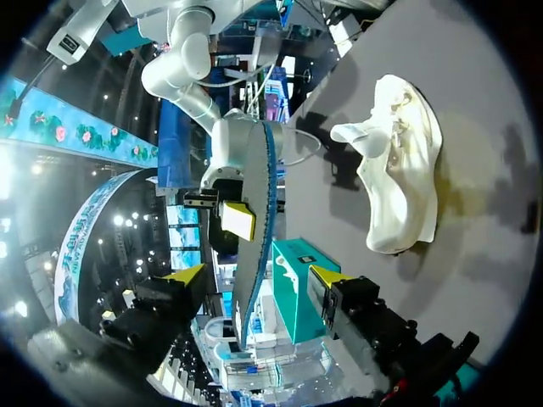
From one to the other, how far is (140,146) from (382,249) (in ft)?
18.421

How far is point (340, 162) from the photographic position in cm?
47.3

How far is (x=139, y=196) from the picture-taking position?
4699 millimetres

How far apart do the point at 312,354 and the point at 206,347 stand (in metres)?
4.667

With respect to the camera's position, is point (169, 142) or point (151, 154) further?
point (151, 154)

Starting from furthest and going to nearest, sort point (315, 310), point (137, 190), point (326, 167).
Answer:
1. point (137, 190)
2. point (326, 167)
3. point (315, 310)

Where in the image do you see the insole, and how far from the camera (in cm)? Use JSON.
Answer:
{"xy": [255, 255], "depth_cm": 12.4}

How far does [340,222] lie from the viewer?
0.493m

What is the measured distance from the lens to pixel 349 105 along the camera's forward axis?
383mm

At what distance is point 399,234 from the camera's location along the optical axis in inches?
7.45

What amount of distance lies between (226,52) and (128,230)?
219.57 inches

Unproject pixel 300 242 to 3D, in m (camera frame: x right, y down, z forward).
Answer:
(0.156, 0.176, 0.786)

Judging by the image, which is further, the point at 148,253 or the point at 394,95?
the point at 148,253

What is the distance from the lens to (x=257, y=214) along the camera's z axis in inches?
5.13

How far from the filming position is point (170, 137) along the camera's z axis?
2.184m

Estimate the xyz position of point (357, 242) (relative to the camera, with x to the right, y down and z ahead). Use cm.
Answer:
(23.5, 10.2, 41.0)

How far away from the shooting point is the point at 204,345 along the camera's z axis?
4.894 metres

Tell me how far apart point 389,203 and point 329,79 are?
1.467 feet
